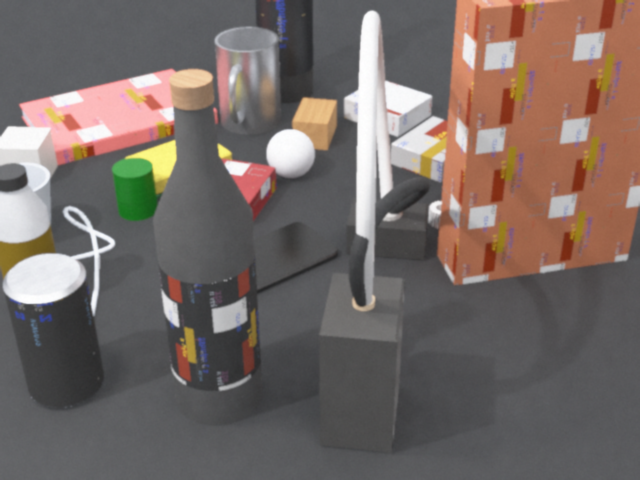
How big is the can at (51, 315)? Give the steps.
Real span ~ 13.3 cm
Edges: (39, 255), (69, 406)
Span in the image = sqrt((69 - 39)**2 + (406 - 255)**2) = 154 px
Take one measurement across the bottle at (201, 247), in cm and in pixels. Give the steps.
Real span ~ 7.3 cm
Edges: (157, 250), (253, 244)
Span in the image = sqrt((253 - 157)**2 + (250 - 244)**2) = 96 px
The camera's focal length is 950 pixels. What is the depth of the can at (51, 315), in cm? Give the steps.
Depth = focal length * real span / span in the image = 950 * 13.3 / 154 = 82.0 cm
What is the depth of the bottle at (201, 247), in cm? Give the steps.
Depth = focal length * real span / span in the image = 950 * 7.3 / 96 = 72.2 cm
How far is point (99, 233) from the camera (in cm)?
103.6
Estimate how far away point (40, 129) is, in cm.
113.5
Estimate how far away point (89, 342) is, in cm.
80.2
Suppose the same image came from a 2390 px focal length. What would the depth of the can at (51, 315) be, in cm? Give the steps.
Depth = focal length * real span / span in the image = 2390 * 13.3 / 154 = 206.4 cm
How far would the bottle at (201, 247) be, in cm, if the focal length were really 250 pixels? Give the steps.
Depth = focal length * real span / span in the image = 250 * 7.3 / 96 = 19.0 cm
